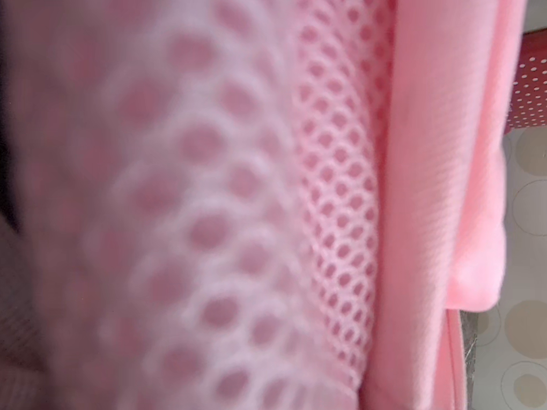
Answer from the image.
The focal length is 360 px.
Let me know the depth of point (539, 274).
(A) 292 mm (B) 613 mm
B

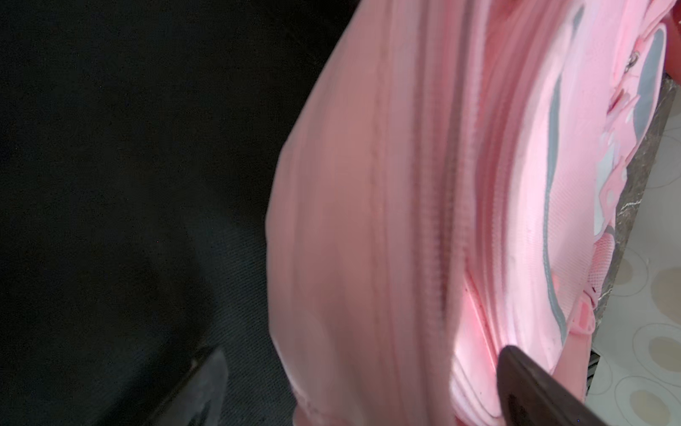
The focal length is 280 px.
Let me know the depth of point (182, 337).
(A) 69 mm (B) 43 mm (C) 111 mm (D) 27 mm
C

